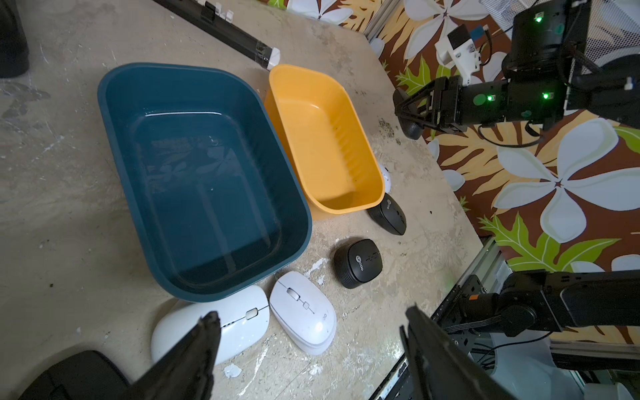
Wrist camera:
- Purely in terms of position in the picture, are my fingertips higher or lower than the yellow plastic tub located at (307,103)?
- Lower.
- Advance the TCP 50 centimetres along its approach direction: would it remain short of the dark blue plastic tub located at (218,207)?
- No.
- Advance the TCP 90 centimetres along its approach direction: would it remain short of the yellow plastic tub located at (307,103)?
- No.
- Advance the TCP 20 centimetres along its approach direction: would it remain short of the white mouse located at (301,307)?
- No.
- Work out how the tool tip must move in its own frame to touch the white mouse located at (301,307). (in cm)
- Left by 2.0 centimetres, down by 14.1 centimetres, forward by 11.8 centimetres.
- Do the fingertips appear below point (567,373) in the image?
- No.
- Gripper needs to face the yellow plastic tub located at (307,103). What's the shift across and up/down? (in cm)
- Left by 1.9 centimetres, up by 4.2 centimetres.
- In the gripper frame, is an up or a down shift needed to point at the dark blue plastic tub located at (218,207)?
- Down.
